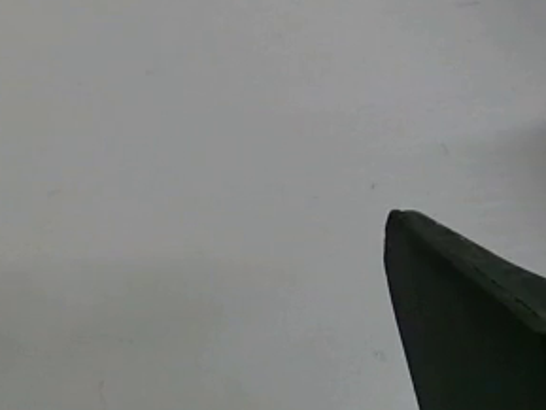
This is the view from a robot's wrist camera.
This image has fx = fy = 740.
How far back from the lens is pixel 150,237 (cm)?
28.8 cm.
How big is the depth gap between pixel 6,318 and pixel 418,299 (cm)?
13.5 cm.
Give an estimate of the distance between pixel 335,178 and pixel 435,82. [cm]
6.7 cm.
Pixel 352,197 — depth (cm)?
29.3 cm.
